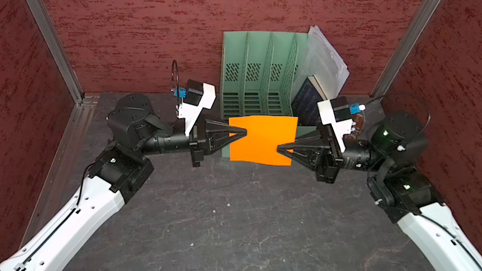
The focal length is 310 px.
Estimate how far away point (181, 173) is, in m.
1.013
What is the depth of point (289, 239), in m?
0.881
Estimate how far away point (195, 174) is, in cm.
101.3
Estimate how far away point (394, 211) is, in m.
0.508
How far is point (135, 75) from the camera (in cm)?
119.3
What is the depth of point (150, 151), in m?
0.553
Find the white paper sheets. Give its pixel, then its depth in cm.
(319, 59), 100.8 cm
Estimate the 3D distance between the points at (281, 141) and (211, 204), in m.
0.449
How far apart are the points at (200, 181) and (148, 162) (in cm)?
49.1
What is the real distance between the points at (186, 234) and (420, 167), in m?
0.786
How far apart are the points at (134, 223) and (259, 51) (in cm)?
70.6
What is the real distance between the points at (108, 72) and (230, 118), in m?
0.796
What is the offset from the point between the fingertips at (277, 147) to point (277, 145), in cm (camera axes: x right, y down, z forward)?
0.0, -0.3, -0.1
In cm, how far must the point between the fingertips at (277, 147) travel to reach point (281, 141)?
1.5
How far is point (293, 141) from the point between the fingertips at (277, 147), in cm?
3.2
